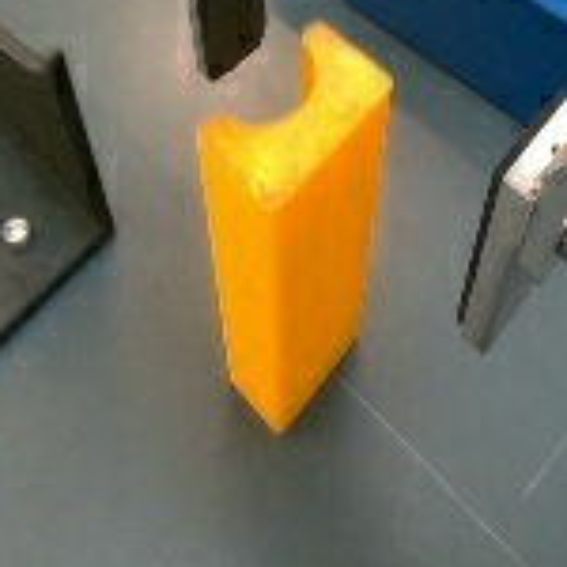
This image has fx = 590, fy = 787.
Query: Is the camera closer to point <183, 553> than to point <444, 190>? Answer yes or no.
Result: Yes
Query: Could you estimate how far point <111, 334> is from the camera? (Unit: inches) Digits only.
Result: 9.5
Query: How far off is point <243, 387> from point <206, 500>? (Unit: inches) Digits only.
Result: 1.3
